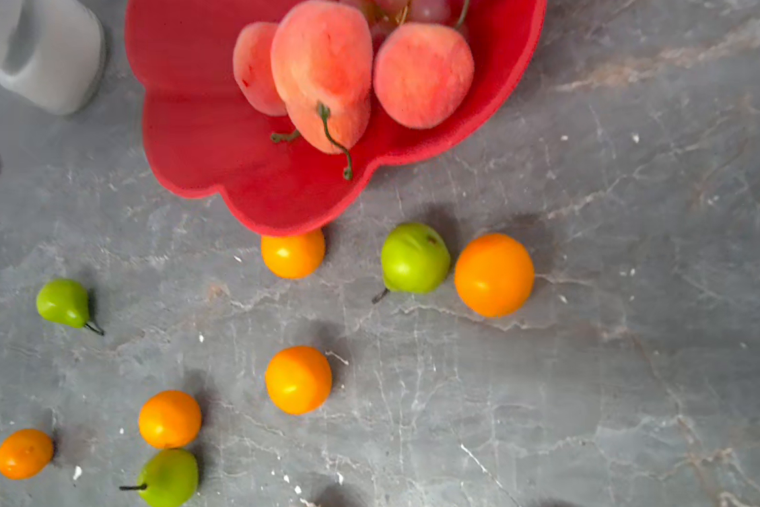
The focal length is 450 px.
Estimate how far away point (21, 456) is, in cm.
31.6
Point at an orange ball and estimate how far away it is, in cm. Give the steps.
Location: (171, 412)
Endpoints: (139, 419), (201, 419)
Size in the image = 201 - 139 = 62 px
Real size ≈ 3.3 cm
Depth = focal length · real size / size in the image = 450 · 3.3 / 62 = 24.0 cm
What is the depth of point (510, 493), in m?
0.194
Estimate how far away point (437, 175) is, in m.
0.222
